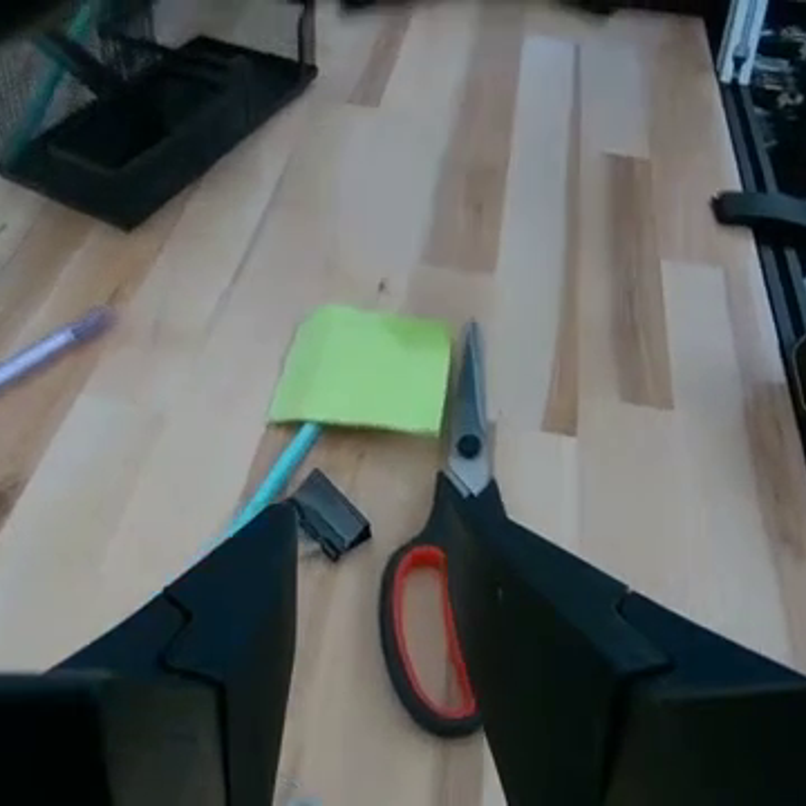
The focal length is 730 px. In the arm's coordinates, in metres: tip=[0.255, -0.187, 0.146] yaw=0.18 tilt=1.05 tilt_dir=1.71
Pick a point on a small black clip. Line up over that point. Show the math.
Small black clip: pixel (332, 522)
Where the gripper would land: (312, 790)
Error right in the image ~ 0.008 m
Error up in the image ~ 0.092 m
Image right, in the arm's axes = (cos(yaw), sin(yaw)) = (cos(0.18), sin(0.18)) = (0.984, 0.179)
Image up, in the arm's axes = (-sin(yaw), cos(yaw)) = (-0.179, 0.984)
Move = error right * image right + error up * image up = 0.008 * (0.984, 0.179) + 0.092 * (-0.179, 0.984) = (-0.009, 0.092) m
Target = tip + move = (0.255, -0.187) + (-0.009, 0.092) = (0.246, -0.095) m
Length of the move = sqrt((-0.009)**2 + 0.092**2) = 0.092 m
Lined up before moving (within 0.02 m)? 0.092 >= 0.02, so no
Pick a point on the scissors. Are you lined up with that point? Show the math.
Scissors: pixel (466, 478)
Where the gripper would land: (312, 790)
Error right in the image ~ 0.064 m
Error up in the image ~ 0.115 m
Image right, in the arm's axes = (cos(yaw), sin(yaw)) = (cos(0.18), sin(0.18)) = (0.984, 0.179)
Image up, in the arm's axes = (-sin(yaw), cos(yaw)) = (-0.179, 0.984)
Move = error right * image right + error up * image up = 0.064 * (0.984, 0.179) + 0.115 * (-0.179, 0.984) = (0.042, 0.125) m
Target = tip + move = (0.255, -0.187) + (0.042, 0.125) = (0.297, -0.062) m
Length of the move = sqrt(0.042**2 + 0.125**2) = 0.132 m
Lined up (within 0.02 m)? 0.132 >= 0.02, so no
